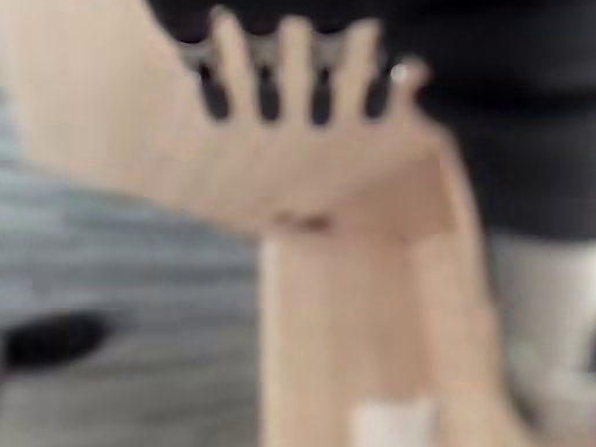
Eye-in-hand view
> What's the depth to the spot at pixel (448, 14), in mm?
Close to 64 millimetres.
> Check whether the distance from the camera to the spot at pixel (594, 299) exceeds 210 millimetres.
No
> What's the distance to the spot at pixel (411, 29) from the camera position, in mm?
I'd estimate 72 millimetres.
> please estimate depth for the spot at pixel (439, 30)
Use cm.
That's 6.6 centimetres.
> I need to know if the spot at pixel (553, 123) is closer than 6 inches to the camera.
Yes
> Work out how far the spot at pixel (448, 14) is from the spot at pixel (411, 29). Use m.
Looks like 0.009 metres.
